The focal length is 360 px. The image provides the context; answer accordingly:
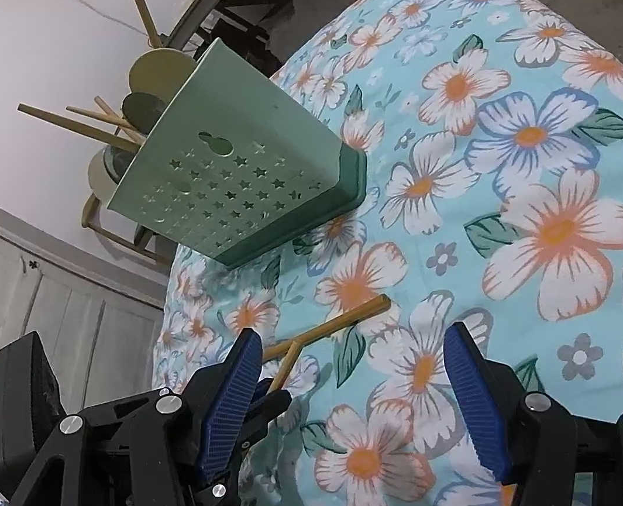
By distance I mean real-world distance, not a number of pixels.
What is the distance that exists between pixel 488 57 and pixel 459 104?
0.136ft

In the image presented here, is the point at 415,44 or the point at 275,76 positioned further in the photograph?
the point at 275,76

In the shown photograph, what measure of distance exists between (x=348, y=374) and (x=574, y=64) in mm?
215

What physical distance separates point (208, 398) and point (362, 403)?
110 millimetres

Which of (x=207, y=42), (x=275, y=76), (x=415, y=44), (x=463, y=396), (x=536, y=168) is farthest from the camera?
(x=207, y=42)

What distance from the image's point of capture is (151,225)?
30.7cm

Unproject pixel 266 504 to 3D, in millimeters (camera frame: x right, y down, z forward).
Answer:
(-34, 162, 191)

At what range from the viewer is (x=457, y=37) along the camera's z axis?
21.5 cm

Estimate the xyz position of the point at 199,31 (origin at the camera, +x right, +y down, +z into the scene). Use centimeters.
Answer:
(-63.2, -116.6, 160.0)

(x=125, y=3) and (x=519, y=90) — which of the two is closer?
(x=519, y=90)

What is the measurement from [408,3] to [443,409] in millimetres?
343

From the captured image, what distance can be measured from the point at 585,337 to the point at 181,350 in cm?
36.7

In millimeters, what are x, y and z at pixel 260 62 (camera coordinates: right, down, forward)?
(-243, -830, 1415)

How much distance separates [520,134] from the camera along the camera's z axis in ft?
0.50

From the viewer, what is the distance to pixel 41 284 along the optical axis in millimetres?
1465

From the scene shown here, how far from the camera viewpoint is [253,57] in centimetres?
142.0

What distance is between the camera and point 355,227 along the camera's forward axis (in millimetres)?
234

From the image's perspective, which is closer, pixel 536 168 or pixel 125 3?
pixel 536 168

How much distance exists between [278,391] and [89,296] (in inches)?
73.53

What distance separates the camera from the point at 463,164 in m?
0.18

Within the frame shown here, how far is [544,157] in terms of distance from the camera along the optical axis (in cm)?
14.0

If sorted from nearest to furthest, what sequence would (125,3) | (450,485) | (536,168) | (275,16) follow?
(450,485)
(536,168)
(275,16)
(125,3)

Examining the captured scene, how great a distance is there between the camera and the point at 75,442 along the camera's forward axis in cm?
6.3
